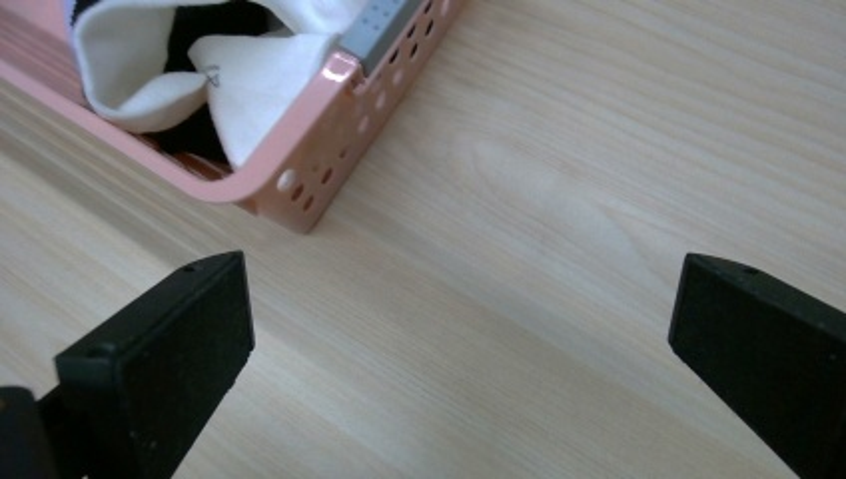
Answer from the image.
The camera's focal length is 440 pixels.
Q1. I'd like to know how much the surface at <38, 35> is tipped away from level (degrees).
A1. 0

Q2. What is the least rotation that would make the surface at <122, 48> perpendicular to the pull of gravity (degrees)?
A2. 56

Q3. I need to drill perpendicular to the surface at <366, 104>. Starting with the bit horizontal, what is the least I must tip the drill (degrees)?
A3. 3

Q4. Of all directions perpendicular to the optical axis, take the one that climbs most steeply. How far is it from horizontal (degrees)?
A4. 15

